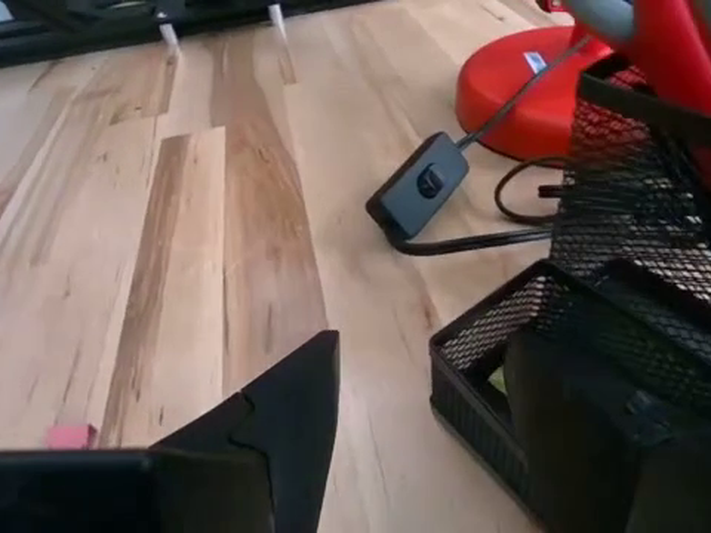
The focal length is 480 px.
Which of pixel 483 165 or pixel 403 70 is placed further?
pixel 403 70

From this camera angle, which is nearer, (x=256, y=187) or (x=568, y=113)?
(x=568, y=113)

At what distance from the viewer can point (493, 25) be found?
418mm

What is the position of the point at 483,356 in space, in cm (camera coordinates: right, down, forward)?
(4.4, 3.1, 16.4)

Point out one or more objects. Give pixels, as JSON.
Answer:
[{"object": "organizer", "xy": [492, 394]}]

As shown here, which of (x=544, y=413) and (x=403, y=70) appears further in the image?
(x=403, y=70)

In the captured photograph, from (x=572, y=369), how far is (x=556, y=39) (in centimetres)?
29.9

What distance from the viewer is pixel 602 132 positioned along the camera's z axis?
0.12 m

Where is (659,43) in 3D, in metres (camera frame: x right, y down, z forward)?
(0.067, -0.049, 0.101)

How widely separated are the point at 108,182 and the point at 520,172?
24.7cm

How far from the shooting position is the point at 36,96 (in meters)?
0.42

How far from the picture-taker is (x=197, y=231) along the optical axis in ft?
0.84

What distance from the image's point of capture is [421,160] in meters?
0.23

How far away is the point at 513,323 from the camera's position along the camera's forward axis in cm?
16.4

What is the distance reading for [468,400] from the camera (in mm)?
134

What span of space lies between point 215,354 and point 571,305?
0.14 metres

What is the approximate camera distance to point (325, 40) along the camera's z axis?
1.442 feet

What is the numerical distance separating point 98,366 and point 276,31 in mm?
382
